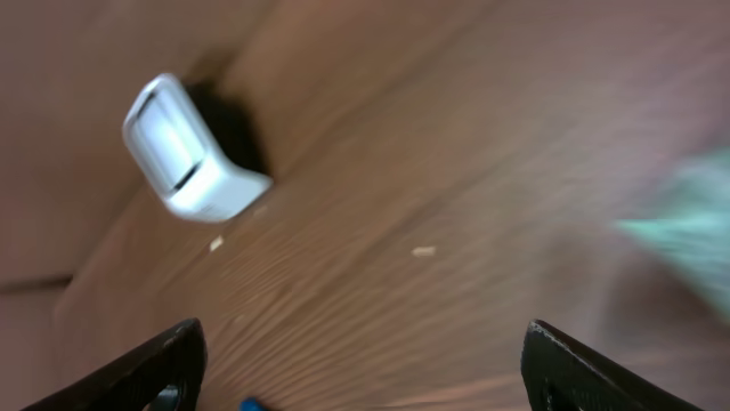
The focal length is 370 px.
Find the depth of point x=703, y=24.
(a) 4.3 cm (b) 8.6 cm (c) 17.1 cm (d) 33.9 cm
(c)

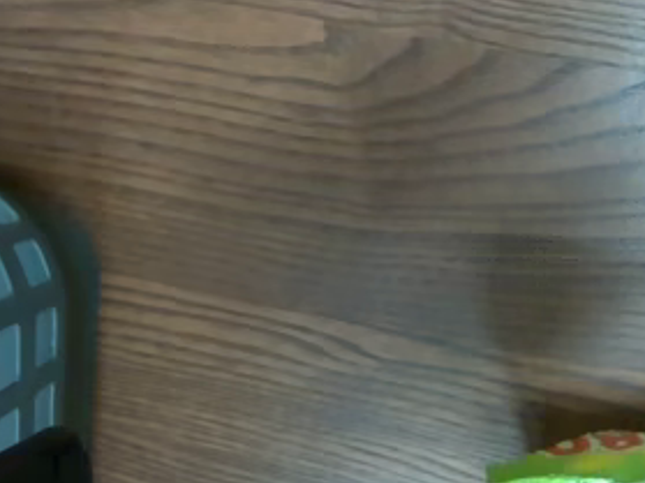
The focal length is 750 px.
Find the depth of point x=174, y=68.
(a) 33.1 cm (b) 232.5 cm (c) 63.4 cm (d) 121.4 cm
(a)

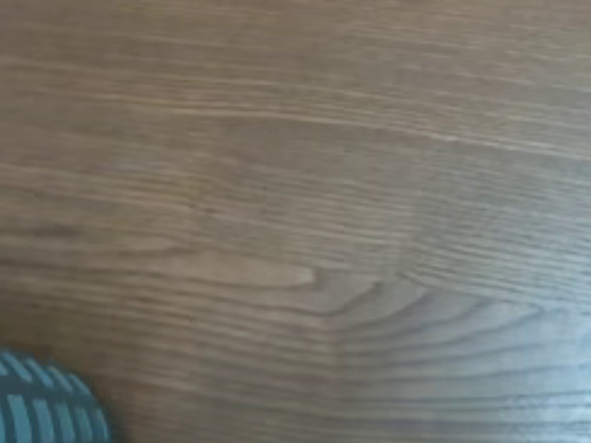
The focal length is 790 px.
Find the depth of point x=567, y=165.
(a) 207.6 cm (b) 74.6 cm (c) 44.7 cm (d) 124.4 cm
(c)

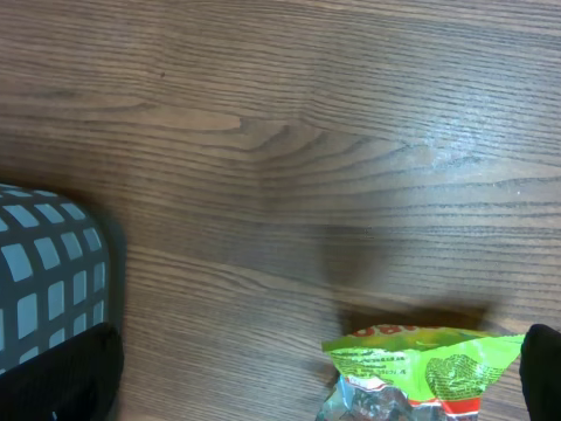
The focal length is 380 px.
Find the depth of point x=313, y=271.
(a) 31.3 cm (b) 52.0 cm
(a)

